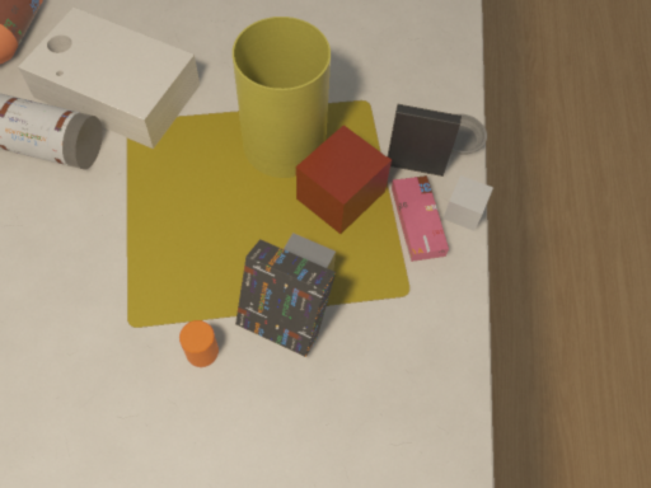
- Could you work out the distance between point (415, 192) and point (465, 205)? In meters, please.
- 0.058 m
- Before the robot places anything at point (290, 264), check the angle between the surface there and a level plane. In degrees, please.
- 22°
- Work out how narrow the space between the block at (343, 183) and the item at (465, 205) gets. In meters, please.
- 0.070 m
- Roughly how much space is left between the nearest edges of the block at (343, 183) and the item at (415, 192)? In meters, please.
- 0.008 m
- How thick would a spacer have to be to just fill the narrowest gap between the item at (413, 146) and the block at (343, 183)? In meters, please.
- 0.028 m
